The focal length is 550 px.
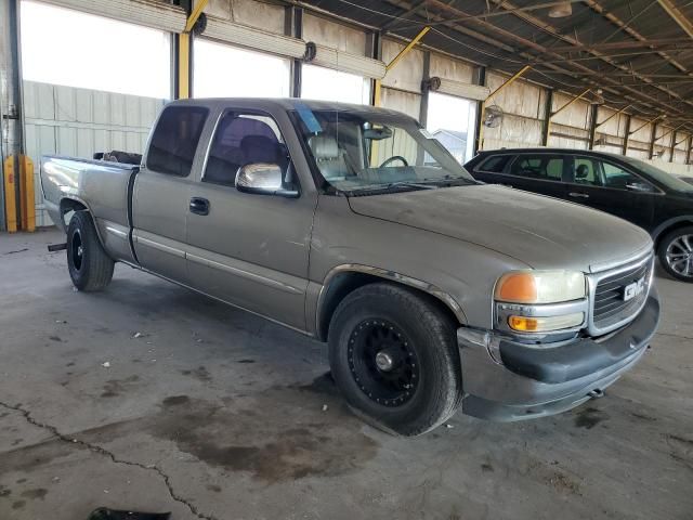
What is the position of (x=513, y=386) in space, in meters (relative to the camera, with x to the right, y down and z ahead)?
(0.72, 0.55, 2.39)

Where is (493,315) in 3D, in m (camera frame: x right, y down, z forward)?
(0.64, 0.24, 2.42)

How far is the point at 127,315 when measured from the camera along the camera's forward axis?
4.64m

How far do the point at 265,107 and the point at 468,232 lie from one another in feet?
5.40

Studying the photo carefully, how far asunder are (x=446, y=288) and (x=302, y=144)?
1.32m

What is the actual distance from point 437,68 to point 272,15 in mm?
5989

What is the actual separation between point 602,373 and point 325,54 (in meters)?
10.8

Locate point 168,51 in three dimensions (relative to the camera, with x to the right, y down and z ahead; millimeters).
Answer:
(-3174, -3714, 9867)

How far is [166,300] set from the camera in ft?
16.8

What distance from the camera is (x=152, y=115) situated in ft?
33.3

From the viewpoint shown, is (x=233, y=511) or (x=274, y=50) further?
(x=274, y=50)

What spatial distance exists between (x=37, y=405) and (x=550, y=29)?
49.4ft

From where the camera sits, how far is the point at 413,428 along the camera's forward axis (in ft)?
9.11

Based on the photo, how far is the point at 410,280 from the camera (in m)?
2.65

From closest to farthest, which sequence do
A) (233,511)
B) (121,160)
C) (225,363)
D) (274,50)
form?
(233,511) → (225,363) → (121,160) → (274,50)

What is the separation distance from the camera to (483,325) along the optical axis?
8.04 feet

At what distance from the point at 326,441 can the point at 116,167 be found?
9.92ft

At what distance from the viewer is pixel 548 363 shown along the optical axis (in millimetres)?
2350

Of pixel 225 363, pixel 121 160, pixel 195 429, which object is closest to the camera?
pixel 195 429

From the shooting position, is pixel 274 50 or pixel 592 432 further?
pixel 274 50

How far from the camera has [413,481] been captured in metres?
2.51

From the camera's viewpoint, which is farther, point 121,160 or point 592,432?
point 121,160

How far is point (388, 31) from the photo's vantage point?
44.4 feet
